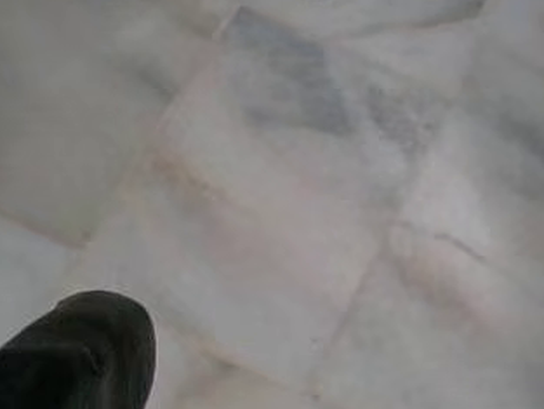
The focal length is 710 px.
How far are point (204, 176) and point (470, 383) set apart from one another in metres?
0.330

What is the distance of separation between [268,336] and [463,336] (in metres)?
0.185

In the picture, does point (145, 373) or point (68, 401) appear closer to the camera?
point (68, 401)

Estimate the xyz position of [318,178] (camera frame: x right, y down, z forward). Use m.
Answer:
(0.048, -0.025, 0.707)

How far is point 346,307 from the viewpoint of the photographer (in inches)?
25.90

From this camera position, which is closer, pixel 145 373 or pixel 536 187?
pixel 145 373

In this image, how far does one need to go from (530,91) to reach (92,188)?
0.463 meters

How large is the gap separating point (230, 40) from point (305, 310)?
305 mm

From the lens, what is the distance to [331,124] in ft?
2.386

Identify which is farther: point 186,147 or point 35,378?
point 186,147

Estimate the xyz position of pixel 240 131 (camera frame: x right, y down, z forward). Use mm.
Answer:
(-30, -73, 731)

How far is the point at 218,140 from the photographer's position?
72.9 centimetres

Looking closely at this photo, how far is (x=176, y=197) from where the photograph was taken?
2.326ft

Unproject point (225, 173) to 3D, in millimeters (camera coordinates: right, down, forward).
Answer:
(-46, -30, 715)

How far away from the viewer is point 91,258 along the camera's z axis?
27.22 inches

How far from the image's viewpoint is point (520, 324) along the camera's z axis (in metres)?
0.640

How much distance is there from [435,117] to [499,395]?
29.0 centimetres

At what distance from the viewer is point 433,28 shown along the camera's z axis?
0.763 meters

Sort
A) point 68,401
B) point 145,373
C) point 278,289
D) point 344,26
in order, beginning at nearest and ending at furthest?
point 68,401
point 145,373
point 278,289
point 344,26

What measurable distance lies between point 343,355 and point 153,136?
0.969 feet

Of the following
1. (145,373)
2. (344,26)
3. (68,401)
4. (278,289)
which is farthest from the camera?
(344,26)

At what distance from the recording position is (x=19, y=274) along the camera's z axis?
2.265ft

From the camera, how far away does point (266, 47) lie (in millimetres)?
765
